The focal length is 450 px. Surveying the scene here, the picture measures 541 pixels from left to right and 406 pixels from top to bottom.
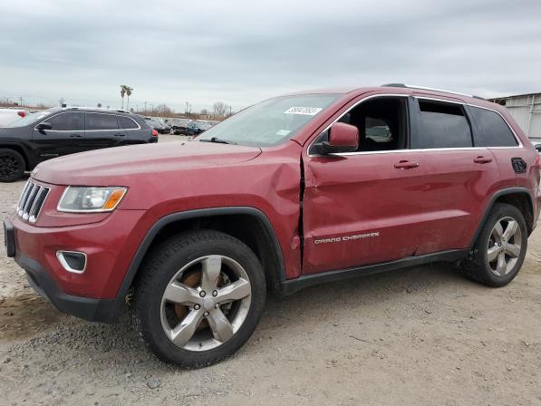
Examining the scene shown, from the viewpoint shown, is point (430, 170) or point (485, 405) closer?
point (485, 405)

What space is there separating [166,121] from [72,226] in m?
45.4

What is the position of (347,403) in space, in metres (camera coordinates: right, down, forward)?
(0.42, 1.10, 2.47)

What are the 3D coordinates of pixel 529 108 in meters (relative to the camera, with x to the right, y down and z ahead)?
(17.53, -6.41, 30.17)

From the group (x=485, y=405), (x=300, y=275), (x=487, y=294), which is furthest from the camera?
(x=487, y=294)

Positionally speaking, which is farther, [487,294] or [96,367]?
[487,294]

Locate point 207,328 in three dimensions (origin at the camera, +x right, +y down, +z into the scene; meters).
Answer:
(-0.40, 0.81, 2.89)

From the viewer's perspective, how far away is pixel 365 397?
2.53 meters

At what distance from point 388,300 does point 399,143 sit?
4.52 ft

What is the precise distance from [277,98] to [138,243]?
2.14 m

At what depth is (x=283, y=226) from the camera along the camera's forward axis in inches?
114

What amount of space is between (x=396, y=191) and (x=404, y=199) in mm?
110

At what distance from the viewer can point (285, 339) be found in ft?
10.5

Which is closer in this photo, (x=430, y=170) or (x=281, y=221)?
(x=281, y=221)

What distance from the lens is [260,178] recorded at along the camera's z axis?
9.21 feet

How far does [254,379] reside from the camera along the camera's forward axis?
2.69 meters

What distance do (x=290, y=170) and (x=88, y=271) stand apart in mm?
1342

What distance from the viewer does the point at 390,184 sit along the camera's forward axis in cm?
337

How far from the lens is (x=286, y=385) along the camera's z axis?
8.62 ft

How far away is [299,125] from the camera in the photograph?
10.5ft

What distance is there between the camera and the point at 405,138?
3629mm

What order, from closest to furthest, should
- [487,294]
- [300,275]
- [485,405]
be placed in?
[485,405]
[300,275]
[487,294]

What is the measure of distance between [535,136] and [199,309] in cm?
3325
